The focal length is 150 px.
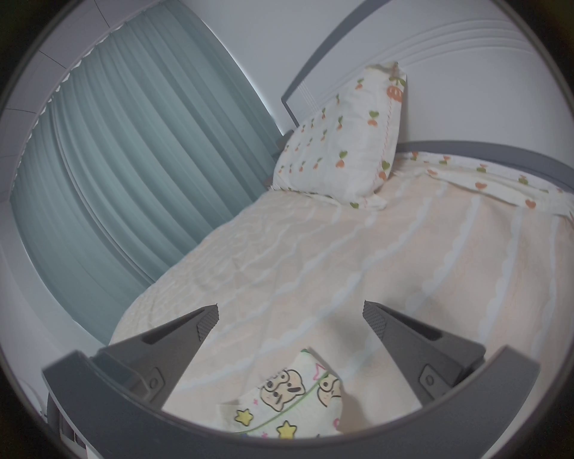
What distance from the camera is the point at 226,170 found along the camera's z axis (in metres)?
1.119

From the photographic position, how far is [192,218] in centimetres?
111.8

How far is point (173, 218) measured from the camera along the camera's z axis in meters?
1.057

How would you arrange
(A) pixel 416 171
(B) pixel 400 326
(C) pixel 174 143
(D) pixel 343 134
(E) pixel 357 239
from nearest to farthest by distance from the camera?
(B) pixel 400 326, (E) pixel 357 239, (A) pixel 416 171, (D) pixel 343 134, (C) pixel 174 143

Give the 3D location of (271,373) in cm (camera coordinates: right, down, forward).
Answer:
(-1.8, 16.9, 14.3)

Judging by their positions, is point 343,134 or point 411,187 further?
point 343,134

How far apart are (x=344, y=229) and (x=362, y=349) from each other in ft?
0.658

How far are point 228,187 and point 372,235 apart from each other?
1.161m

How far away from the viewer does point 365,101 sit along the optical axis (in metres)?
0.279

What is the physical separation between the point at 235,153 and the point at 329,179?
101.9 centimetres

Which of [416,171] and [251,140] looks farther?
[251,140]

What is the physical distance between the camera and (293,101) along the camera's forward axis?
68.9 cm

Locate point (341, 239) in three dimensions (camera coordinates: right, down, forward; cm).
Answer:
(9.5, 1.7, 26.1)

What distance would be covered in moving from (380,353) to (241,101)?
1492mm

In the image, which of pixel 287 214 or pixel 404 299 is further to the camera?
pixel 287 214

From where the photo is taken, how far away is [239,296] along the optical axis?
0.980 ft

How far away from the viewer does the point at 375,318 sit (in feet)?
0.253

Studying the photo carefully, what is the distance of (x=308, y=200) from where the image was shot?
475mm

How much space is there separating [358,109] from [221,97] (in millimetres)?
1171

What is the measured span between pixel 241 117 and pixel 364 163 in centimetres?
116.7

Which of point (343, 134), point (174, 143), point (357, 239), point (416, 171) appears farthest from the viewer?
point (174, 143)

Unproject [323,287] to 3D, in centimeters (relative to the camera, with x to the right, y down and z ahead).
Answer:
(5.1, 8.1, 20.9)

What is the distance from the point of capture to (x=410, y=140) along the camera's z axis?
0.349m
